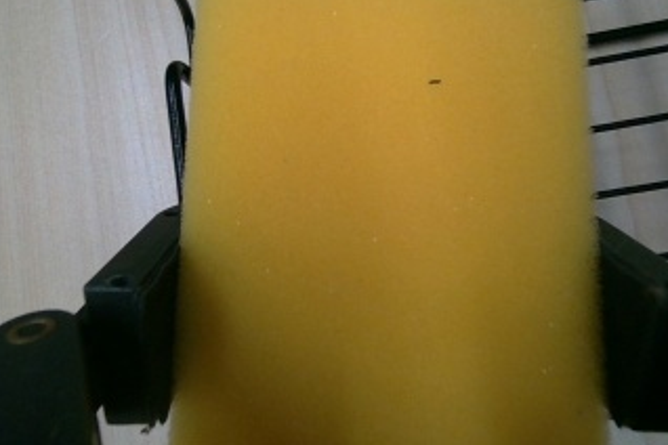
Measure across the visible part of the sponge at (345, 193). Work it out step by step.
True span ≈ 6.1 cm
Opposite edges: (185, 193), (591, 193)
Span in pixels = 591 - 185 = 406 px
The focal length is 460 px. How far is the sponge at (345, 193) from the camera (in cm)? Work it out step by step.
Depth = focal length * true span / span in pixels = 460 * 6.1 / 406 = 6.9 cm
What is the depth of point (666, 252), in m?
0.144
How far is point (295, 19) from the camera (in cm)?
7.0
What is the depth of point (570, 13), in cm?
7.0
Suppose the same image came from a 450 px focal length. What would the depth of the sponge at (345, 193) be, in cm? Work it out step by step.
Depth = focal length * true span / span in pixels = 450 * 6.1 / 406 = 6.8 cm
